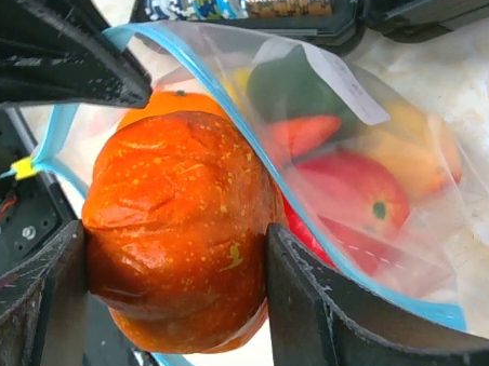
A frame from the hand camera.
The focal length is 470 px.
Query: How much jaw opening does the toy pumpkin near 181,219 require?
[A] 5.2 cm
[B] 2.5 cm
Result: A
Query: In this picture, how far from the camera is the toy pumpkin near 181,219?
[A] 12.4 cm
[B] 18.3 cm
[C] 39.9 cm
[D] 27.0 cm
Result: A
